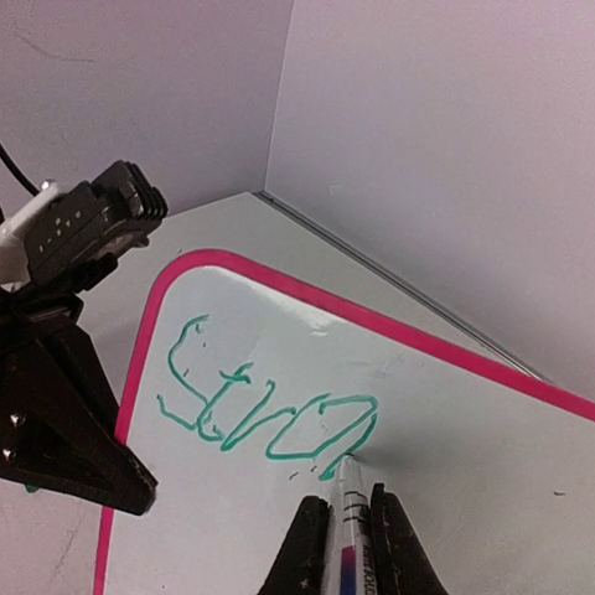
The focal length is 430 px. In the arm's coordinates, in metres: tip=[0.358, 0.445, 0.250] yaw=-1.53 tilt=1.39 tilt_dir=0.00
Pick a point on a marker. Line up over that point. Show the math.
Marker: pixel (348, 575)
Going straight down, the gripper lands at: (356, 511)
Offset right in the image ≈ -0.007 m
Offset up in the image ≈ -0.023 m
Image right, in the arm's axes = (cos(yaw), sin(yaw)) = (cos(-1.53), sin(-1.53)) = (0.041, -0.999)
Image up, in the arm's axes = (-sin(yaw), cos(yaw)) = (0.999, 0.041)
Move = offset right × image right + offset up × image up = -0.007 × (0.041, -0.999) + (-0.023) × (0.999, 0.041) = (-0.023, 0.006) m
New position = tip + move = (0.358, 0.445) + (-0.023, 0.006) = (0.335, 0.451) m
Distance to move = √((-0.023)² + 0.006²) = 0.024 m
Lined up before the move (within 0.02 m)? 0.024 ≥ 0.02, so no
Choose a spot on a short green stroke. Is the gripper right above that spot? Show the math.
Short green stroke: pixel (348, 439)
Going straight down, the gripper lands at: (356, 511)
Offset right in the image ≈ 0.005 m
Offset up in the image ≈ 0.043 m
Image right, in the arm's axes = (cos(yaw), sin(yaw)) = (cos(-1.53), sin(-1.53)) = (0.041, -0.999)
Image up, in the arm's axes = (-sin(yaw), cos(yaw)) = (0.999, 0.041)
Move = offset right × image right + offset up × image up = 0.005 × (0.041, -0.999) + 0.043 × (0.999, 0.041) = (0.043, -0.003) m
New position = tip + move = (0.358, 0.445) + (0.043, -0.003) = (0.401, 0.442) m
Distance to move = √(0.043² + (-0.003)²) = 0.043 m
Lined up (within 0.02 m)? 0.043 ≥ 0.02, so no
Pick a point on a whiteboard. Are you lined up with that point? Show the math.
Whiteboard: pixel (263, 377)
Going straight down, the gripper lands at: (356, 511)
Offset right in the image ≈ -0.028 m
Offset up in the image ≈ 0.058 m
Image right, in the arm's axes = (cos(yaw), sin(yaw)) = (cos(-1.53), sin(-1.53)) = (0.041, -0.999)
Image up, in the arm's axes = (-sin(yaw), cos(yaw)) = (0.999, 0.041)
Move = offset right × image right + offset up × image up = -0.028 × (0.041, -0.999) + 0.058 × (0.999, 0.041) = (0.057, 0.030) m
New position = tip + move = (0.358, 0.445) + (0.057, 0.030) = (0.415, 0.475) m
Distance to move = √(0.057² + 0.030²) = 0.064 m
Lined up (within 0.02 m)? 0.064 ≥ 0.02, so no
